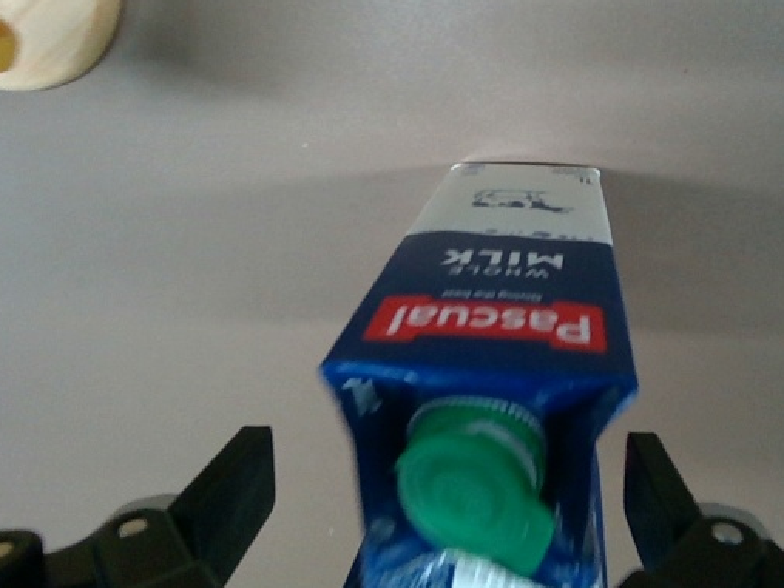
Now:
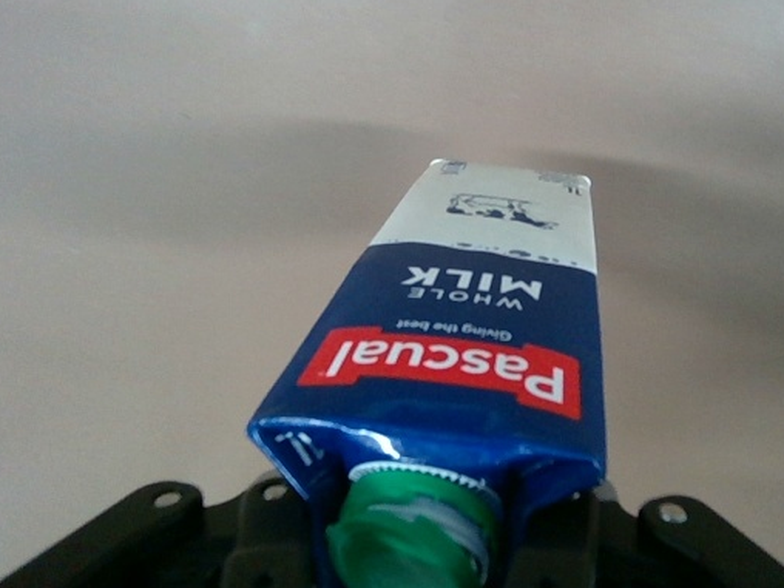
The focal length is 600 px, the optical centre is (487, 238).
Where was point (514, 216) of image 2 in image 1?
moved
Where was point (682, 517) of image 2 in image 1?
on the gripper
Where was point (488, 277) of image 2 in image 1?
moved
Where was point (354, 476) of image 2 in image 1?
on the gripper
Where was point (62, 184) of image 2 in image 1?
[314, 465]
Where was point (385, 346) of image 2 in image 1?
moved
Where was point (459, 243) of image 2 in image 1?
moved
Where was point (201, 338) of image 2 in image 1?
out of view
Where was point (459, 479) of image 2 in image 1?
moved
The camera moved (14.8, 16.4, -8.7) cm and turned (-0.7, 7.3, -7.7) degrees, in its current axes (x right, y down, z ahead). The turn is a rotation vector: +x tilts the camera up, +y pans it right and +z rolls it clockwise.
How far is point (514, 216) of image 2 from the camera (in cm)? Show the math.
In image 1: it moved, so can't triangulate
Depth by eye ~ 18.8 cm
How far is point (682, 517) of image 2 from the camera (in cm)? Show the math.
In image 1: it moves with the camera, so can't triangulate
Depth by eye ~ 10.7 cm
